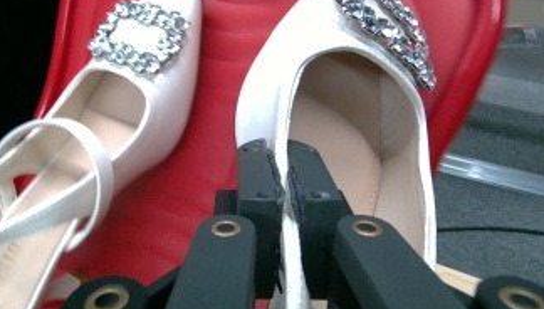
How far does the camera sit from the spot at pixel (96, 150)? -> 0.171 metres
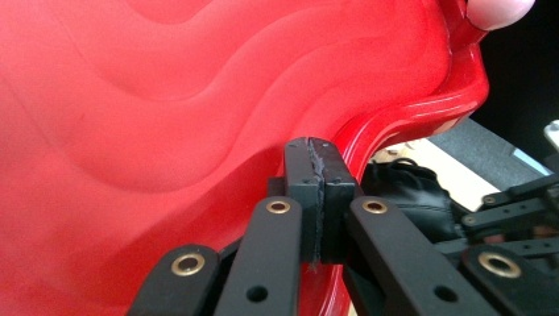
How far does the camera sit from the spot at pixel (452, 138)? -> 1.355 metres
